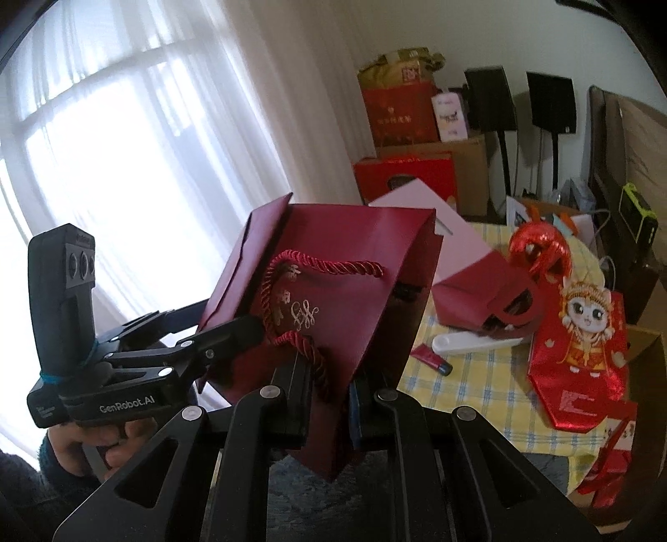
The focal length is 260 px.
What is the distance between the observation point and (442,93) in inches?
23.39

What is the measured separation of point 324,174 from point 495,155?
789 millimetres

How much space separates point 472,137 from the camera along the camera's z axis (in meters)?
0.644

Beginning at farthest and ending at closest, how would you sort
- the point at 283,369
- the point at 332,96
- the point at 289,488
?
the point at 332,96, the point at 289,488, the point at 283,369

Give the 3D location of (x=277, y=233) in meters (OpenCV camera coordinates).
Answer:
(-0.030, -0.026, 0.150)

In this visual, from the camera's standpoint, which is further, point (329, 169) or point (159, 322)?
point (329, 169)

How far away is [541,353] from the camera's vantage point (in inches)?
7.14

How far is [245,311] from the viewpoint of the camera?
0.147 metres

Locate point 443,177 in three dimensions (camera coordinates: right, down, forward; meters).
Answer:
(0.344, -0.293, 0.664)

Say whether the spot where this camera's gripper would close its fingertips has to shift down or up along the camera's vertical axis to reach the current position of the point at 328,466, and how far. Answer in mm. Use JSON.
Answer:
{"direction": "down", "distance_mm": 46}

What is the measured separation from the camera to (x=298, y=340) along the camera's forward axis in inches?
4.01

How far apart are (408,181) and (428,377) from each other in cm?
64.6

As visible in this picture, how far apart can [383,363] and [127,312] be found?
57.1cm

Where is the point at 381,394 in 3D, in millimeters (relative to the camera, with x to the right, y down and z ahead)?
(17, 38, 76)

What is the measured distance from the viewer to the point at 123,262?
1.386 feet

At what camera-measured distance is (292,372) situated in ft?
0.292

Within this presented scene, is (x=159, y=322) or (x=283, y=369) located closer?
(x=283, y=369)

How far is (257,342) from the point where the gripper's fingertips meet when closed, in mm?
40

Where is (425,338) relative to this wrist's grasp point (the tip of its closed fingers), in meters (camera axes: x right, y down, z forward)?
(0.121, 0.042, 0.171)

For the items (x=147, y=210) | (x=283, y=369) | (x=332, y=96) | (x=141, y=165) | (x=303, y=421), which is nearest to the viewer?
(x=303, y=421)

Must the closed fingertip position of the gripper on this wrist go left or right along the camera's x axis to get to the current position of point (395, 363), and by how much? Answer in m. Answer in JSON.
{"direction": "right", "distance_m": 0.033}

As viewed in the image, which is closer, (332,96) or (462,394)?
(462,394)

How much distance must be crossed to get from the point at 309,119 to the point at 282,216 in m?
0.574

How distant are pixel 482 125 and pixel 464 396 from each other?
84.7 cm

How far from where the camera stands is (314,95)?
55.6 cm

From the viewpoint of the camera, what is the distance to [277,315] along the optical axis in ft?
0.423

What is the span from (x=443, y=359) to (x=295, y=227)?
225 millimetres
